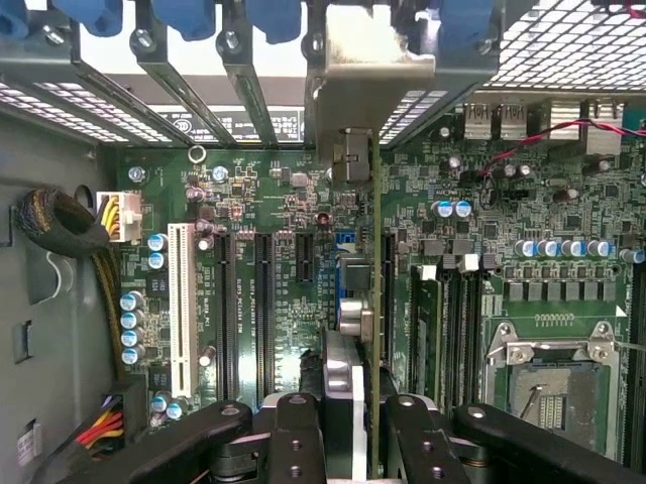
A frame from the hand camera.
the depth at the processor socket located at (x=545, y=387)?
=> 215 mm
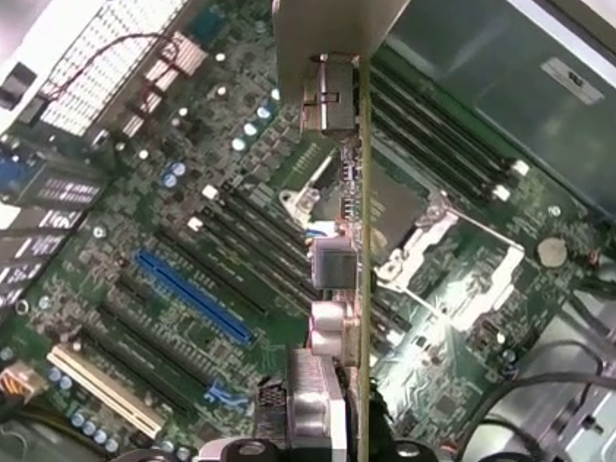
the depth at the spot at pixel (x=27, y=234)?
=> 307 mm
